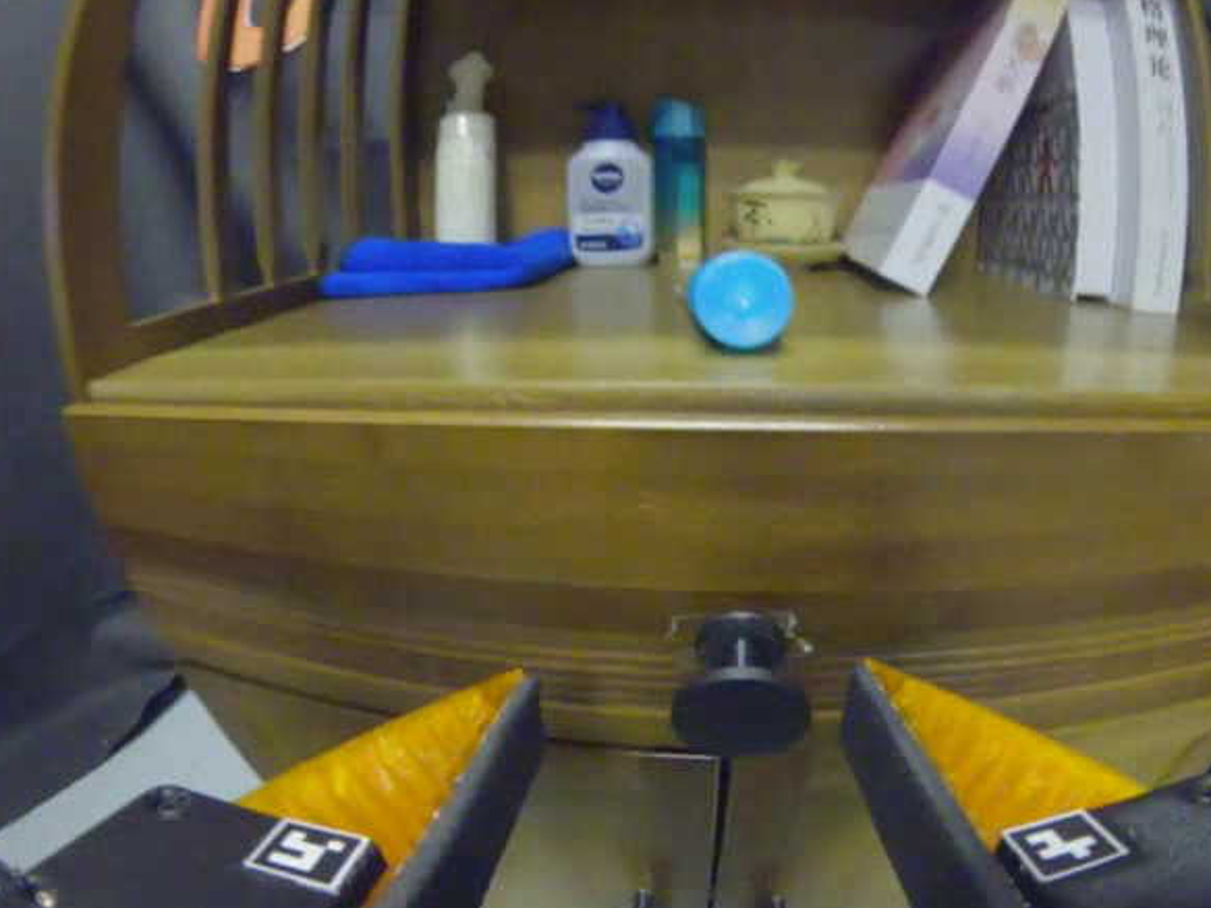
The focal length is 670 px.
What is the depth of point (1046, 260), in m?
0.366
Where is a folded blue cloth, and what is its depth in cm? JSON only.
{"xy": [444, 262], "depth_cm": 37.0}
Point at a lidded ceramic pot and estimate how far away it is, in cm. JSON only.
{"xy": [784, 206], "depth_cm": 40.2}
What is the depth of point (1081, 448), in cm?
15.4
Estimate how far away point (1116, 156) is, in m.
0.288
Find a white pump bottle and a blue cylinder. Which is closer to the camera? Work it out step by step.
White pump bottle: pixel (465, 158), depth ≈ 43.2 cm
Blue cylinder: pixel (743, 295), depth ≈ 19.4 cm
Depths: 19.4 < 43.2
Closer to the camera: blue cylinder
